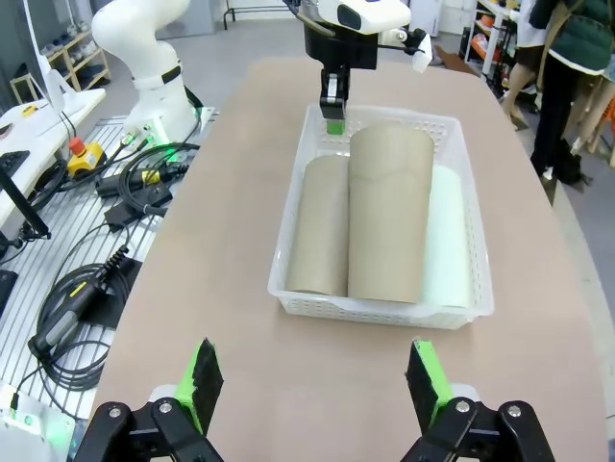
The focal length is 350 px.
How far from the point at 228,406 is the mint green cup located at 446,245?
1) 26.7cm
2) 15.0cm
1
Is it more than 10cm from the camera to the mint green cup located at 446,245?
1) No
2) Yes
2
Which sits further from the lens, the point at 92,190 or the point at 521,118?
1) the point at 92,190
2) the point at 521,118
2
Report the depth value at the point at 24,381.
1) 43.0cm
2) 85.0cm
1
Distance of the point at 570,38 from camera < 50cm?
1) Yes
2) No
2
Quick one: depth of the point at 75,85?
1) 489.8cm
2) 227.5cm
2
